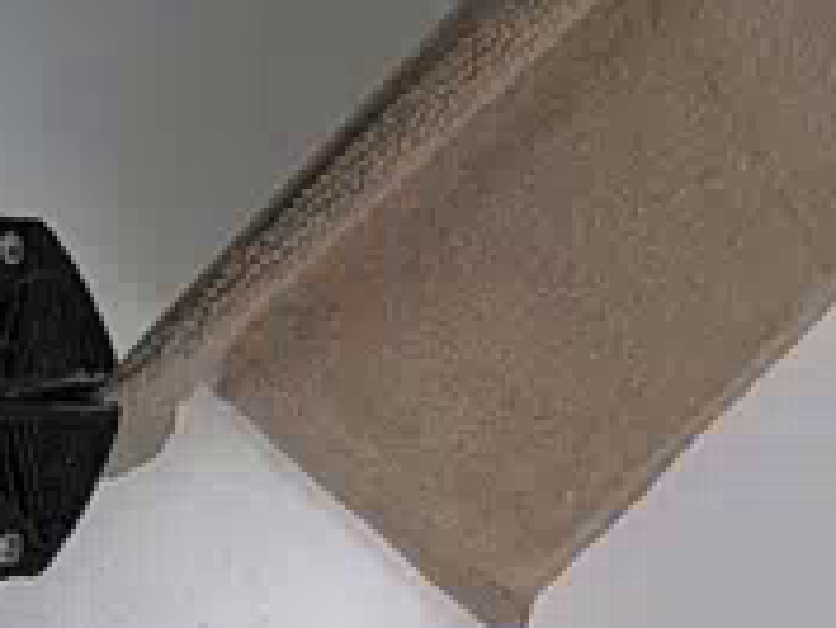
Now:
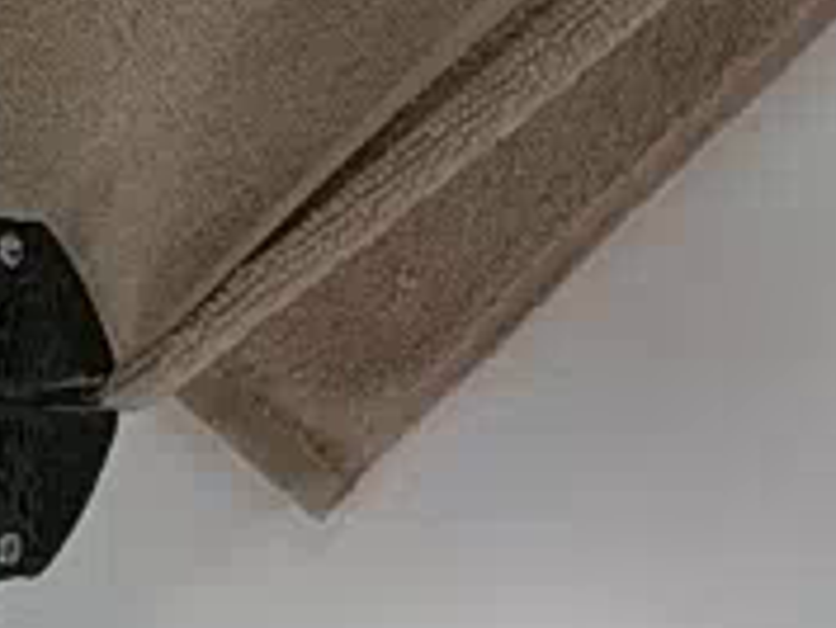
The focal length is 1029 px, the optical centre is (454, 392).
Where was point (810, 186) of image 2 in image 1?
[822, 402]
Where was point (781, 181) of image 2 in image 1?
[807, 399]
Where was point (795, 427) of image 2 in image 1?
[785, 543]
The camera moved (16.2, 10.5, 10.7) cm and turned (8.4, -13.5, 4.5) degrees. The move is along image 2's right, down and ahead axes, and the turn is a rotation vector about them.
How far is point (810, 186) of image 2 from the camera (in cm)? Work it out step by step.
Match in image 1: (822, 402)
Lens distortion: small
Corrected for the turn = (822, 402) rotated by (-8.4, 13.5, -4.5) degrees = (1139, 522)
Parallax in y = 522 - 186 = 336 px
Pixels from centre = 522 - 392 = 130 px
Depth = (focal length * move down - pixels from centre * move ahead) / parallax = (1029 * 10.5 - 130 * 10.7) / 336 = (10804.5 - 1391) / 336 = 9413.5 / 336 = 28.0 cm
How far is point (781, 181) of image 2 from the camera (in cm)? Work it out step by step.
Match in image 1: (807, 399)
Lens distortion: small
Corrected for the turn = (807, 399) rotated by (-8.4, 13.5, -4.5) degrees = (1119, 520)
Parallax in y = 520 - 181 = 339 px
Pixels from centre = 520 - 392 = 128 px
Depth = (focal length * move down - pixels from centre * move ahead) / parallax = (1029 * 10.5 - 128 * 10.7) / 339 = (10804.5 - 1369.6) / 339 = 9434.9 / 339 = 27.8 cm
